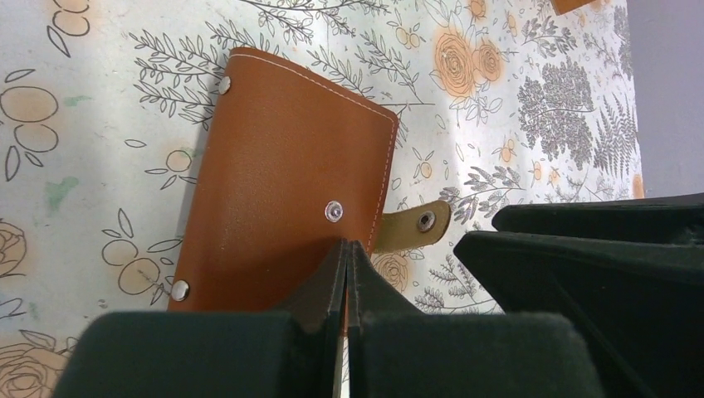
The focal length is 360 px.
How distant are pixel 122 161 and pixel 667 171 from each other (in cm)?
59.7

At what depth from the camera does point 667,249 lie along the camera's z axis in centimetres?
9.8

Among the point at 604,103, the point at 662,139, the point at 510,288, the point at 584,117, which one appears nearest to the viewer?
the point at 510,288

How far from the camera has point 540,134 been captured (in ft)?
0.969

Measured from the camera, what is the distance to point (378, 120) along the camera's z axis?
161mm

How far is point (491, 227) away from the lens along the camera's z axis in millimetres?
246

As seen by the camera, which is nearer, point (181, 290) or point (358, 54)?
point (181, 290)

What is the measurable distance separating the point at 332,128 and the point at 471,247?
0.074 m

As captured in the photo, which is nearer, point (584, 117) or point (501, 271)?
point (501, 271)

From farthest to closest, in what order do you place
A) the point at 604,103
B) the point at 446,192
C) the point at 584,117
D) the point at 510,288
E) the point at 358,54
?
1. the point at 604,103
2. the point at 584,117
3. the point at 446,192
4. the point at 358,54
5. the point at 510,288

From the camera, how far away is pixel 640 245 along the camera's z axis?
103mm

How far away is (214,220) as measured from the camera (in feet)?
0.402

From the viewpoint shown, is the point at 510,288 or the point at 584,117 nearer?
the point at 510,288

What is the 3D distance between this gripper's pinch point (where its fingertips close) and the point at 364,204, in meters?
0.021

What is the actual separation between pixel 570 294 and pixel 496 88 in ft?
0.602

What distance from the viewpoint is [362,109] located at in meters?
0.156

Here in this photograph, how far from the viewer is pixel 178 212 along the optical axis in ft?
0.421

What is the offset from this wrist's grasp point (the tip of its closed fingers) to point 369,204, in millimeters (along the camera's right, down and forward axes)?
(9, -18, 10)

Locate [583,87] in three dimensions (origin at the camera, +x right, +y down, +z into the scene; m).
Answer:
(0.229, -0.115, 0.353)

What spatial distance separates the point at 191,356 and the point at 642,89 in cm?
60.8

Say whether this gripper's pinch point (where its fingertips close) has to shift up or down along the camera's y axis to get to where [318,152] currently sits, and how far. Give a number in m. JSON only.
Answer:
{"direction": "up", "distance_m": 0.039}

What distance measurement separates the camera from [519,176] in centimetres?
27.2

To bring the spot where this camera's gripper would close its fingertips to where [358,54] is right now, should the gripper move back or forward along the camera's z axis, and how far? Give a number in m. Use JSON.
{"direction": "forward", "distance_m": 0.032}

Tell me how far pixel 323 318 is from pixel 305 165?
0.081 m

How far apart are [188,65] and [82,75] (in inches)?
1.32

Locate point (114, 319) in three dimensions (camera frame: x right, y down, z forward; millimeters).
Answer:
(-22, 11, 33)

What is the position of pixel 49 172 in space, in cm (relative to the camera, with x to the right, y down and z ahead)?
(-9.2, -0.9, 10.7)
